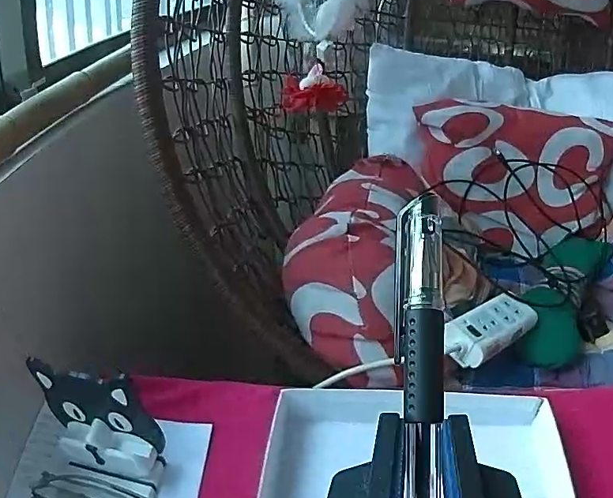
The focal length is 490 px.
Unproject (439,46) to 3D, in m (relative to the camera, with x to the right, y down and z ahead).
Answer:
(0.238, -0.402, 0.871)

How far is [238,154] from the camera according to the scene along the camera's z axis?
596 mm

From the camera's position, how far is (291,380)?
495mm

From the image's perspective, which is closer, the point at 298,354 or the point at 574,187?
the point at 298,354

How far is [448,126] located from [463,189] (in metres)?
0.109

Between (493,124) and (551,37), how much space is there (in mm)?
292

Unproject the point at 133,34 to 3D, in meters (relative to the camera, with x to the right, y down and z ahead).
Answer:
(-0.158, -0.187, 0.378)

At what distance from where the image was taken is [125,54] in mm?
672

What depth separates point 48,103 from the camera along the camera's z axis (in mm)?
504

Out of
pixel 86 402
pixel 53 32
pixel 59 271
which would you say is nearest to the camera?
pixel 86 402

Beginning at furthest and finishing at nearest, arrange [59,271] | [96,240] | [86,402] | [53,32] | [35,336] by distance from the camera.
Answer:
[53,32]
[96,240]
[59,271]
[35,336]
[86,402]

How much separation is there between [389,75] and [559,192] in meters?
0.359

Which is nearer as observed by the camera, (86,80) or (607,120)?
(86,80)

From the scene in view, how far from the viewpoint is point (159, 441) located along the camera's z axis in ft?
1.261

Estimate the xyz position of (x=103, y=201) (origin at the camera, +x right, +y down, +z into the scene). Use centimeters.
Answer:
(-26.5, -6.7, 59.3)

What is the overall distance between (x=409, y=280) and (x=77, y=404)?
36.4 centimetres

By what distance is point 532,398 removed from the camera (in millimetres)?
398

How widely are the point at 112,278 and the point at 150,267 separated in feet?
0.338

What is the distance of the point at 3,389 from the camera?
15.42 inches

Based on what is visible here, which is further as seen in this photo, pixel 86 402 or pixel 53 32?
pixel 53 32

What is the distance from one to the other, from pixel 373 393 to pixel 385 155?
17.67 inches

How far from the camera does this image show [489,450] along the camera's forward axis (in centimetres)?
39.7

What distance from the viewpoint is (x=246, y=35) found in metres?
0.585
